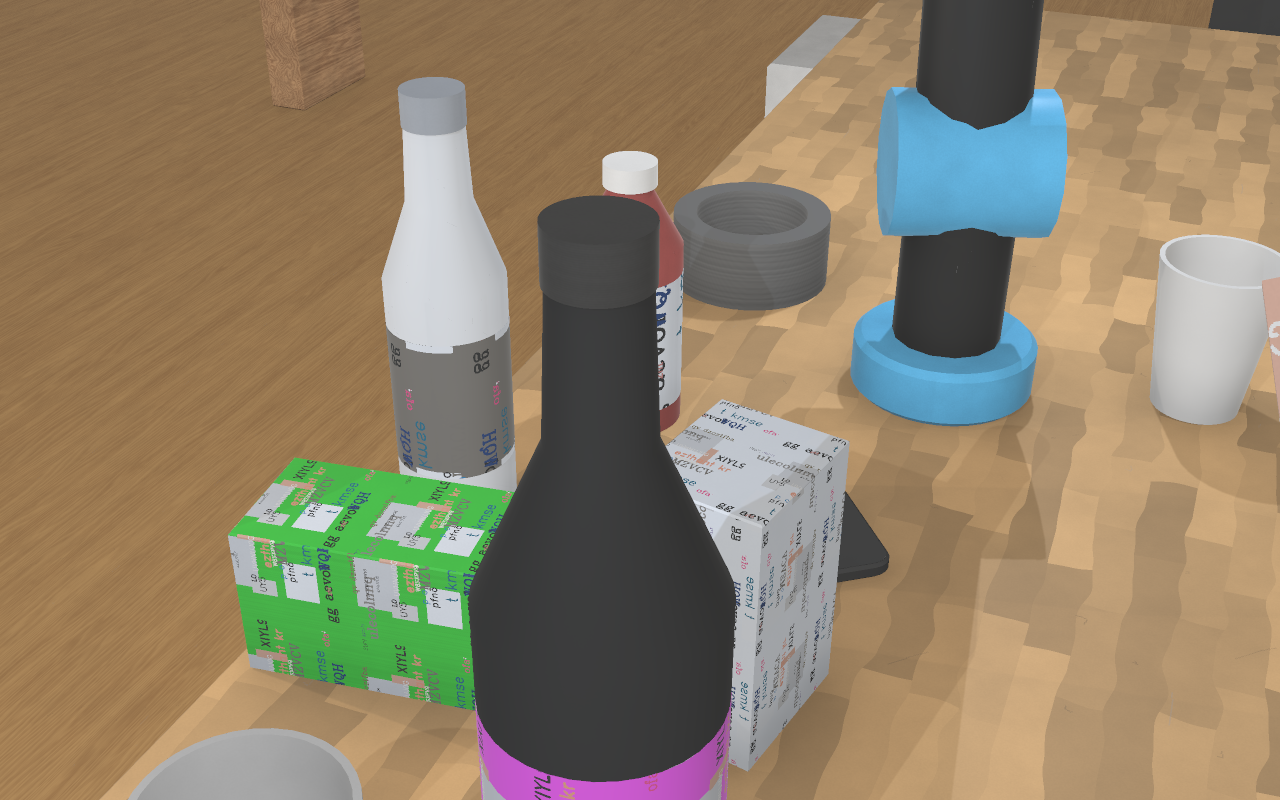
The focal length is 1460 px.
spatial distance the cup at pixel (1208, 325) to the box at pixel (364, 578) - 48.9 centimeters.
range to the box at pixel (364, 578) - 61.9 centimeters.
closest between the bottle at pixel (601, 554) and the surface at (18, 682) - The bottle at pixel (601, 554).
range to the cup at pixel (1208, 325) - 81.4 centimeters.
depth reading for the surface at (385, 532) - 62.8 centimeters.
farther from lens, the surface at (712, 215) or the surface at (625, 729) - The surface at (712, 215).
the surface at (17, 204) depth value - 307.6 centimeters.
